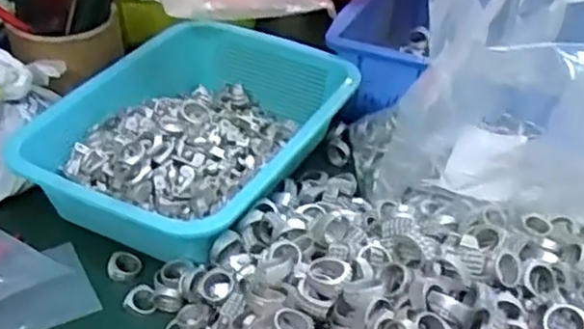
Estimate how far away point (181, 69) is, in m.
0.52
